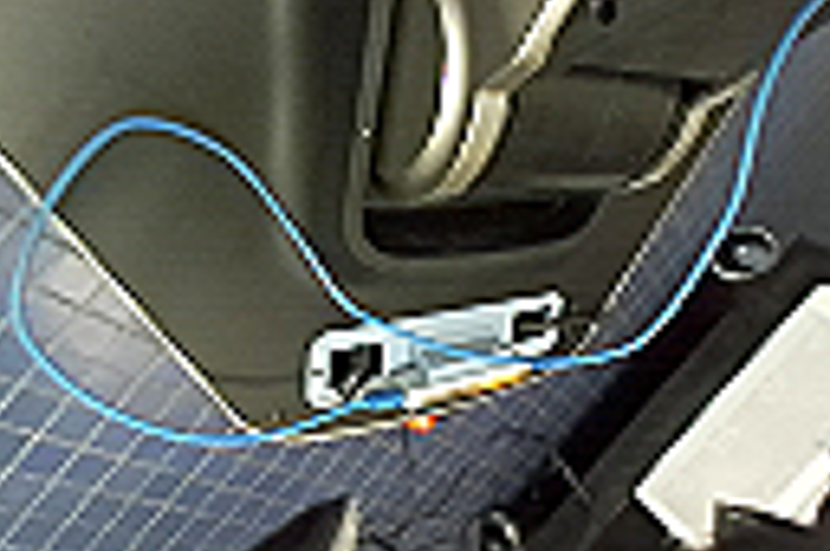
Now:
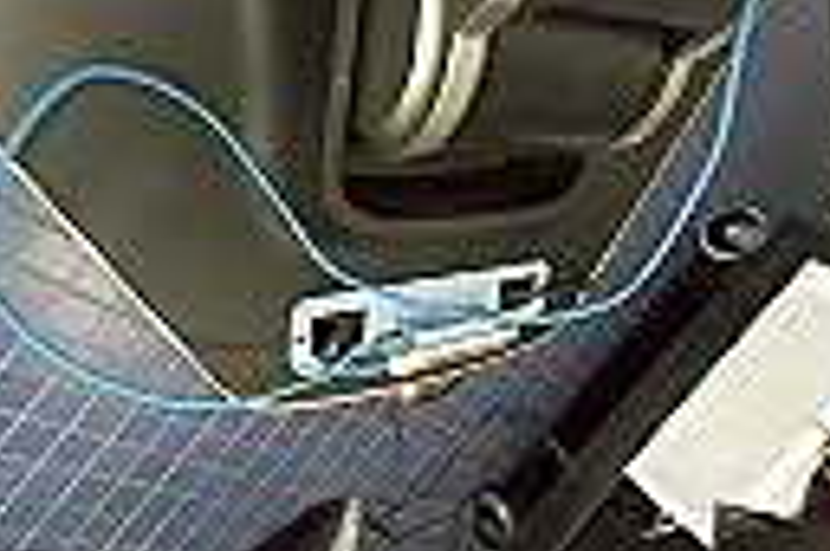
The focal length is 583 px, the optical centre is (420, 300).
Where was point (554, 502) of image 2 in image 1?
[561, 522]
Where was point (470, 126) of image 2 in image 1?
[494, 171]
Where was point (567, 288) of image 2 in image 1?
[580, 320]
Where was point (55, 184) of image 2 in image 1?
[88, 229]
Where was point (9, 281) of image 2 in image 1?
[31, 303]
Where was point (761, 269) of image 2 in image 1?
[772, 291]
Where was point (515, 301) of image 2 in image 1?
[528, 333]
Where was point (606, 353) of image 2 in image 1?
[614, 373]
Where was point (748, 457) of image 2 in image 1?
[758, 481]
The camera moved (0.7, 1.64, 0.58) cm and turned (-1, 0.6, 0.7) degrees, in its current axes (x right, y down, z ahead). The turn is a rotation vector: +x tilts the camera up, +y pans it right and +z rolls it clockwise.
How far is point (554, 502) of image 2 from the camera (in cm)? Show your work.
Same point in image 1: (561, 522)
Lens distortion: small
With the camera's turn undone = (561, 522) rotated by (1, -0.6, -0.7) degrees = (556, 508)
Parallax in y = 508 − 502 = 6 px, too small to triangulate
Estimated depth ≈ 117.8 cm
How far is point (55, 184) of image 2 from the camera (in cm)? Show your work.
Same point in image 1: (88, 229)
Lens distortion: small
With the camera's turn undone = (88, 229) rotated by (1, -0.6, -0.7) degrees = (78, 222)
Parallax in y = 222 − 184 = 38 px
Pixels from centre = 222 − 300 = -78 px
Depth = (focal length × move down − pixels from centre × move ahead) / parallax = (583 × 1.64 − (-78) × 0.58) / 38 = (956.12 − (-45.24)) / 38 = 1001.36 / 38 = 26.4 cm
